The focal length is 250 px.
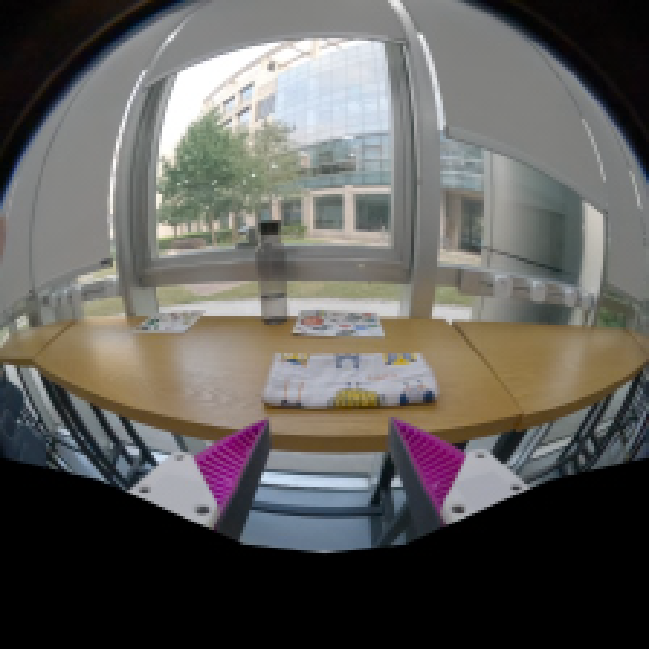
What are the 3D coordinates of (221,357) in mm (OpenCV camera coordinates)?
(-208, 69, 479)

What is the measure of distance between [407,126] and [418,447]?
0.745 meters

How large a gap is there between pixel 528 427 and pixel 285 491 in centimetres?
114.6

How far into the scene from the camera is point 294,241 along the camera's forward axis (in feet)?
2.344

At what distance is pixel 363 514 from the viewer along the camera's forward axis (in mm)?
823

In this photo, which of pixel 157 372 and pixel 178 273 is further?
pixel 178 273

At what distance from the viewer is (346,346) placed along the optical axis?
1.730ft

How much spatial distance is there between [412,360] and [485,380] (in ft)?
0.491

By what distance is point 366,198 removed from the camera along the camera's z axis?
650mm

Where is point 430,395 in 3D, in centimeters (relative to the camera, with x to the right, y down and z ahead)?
(15.8, 10.8, 34.9)

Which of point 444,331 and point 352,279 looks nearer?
point 444,331

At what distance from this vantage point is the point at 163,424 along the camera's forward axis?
0.317 metres

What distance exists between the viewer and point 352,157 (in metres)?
0.604

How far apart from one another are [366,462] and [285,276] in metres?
1.061

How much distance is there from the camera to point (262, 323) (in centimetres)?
63.4

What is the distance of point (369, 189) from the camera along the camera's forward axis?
638 millimetres

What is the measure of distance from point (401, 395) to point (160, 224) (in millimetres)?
891

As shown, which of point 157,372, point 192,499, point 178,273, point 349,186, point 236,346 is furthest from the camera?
point 178,273

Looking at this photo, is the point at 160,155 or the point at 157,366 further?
the point at 160,155

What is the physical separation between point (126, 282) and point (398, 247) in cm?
89.2

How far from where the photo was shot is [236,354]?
1.607 feet

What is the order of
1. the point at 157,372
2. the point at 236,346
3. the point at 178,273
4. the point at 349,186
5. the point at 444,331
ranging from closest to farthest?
the point at 157,372 < the point at 236,346 < the point at 444,331 < the point at 349,186 < the point at 178,273

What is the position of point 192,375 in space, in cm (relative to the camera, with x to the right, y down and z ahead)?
(-24.6, 9.6, 41.9)
